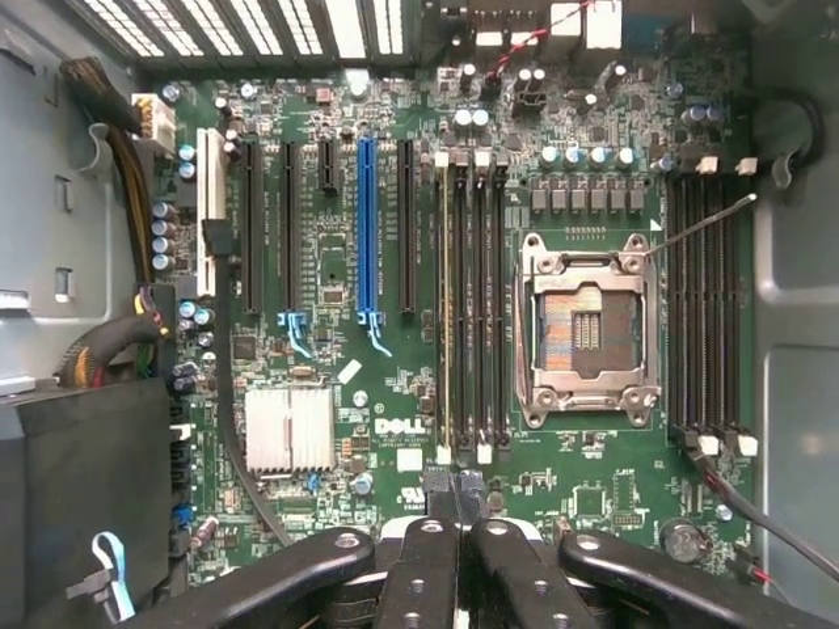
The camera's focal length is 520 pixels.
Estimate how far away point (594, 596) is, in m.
0.094
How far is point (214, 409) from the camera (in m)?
0.276
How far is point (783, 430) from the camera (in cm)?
25.8
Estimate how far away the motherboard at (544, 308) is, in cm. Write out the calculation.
Real span ≈ 30.3 cm
Edges: (179, 316), (750, 304)
Span in the image = √((750 − 179)² + (316 − 304)²) = 571 px
Depth = focal length × real span / span in the image = 520 × 30.3 / 571 = 27.6 cm
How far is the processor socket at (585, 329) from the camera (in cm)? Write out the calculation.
Real span ≈ 8.3 cm
Edges: (585, 252), (587, 411)
Span in the image = √((587 − 585)² + (411 − 252)²) = 159 px
Depth = focal length × real span / span in the image = 520 × 8.3 / 159 = 27.1 cm
